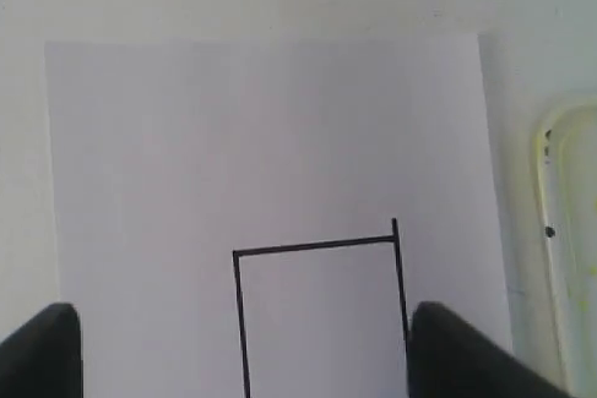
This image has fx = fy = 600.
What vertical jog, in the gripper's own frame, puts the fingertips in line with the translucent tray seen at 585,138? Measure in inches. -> 0.8 inches down
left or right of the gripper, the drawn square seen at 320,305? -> right
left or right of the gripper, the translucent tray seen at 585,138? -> right
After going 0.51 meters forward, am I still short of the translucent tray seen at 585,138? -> no
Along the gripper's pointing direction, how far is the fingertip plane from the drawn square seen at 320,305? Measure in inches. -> 6.0 inches
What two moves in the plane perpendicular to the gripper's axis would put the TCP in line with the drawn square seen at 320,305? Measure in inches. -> 1.5 inches right; 3.4 inches down
